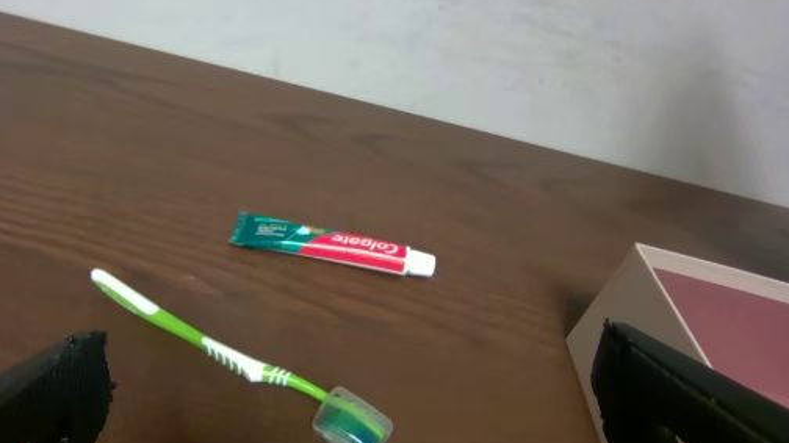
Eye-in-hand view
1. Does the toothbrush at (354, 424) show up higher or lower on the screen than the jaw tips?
Lower.
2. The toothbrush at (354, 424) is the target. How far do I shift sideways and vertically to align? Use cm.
Right: 0.7 centimeters; down: 15.1 centimeters.
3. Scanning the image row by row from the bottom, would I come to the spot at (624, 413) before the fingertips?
Yes.
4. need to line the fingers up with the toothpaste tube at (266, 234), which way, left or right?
Left.
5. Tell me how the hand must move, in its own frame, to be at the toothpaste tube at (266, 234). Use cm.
Left: 5.3 centimeters; down: 12.6 centimeters; forward: 23.5 centimeters.
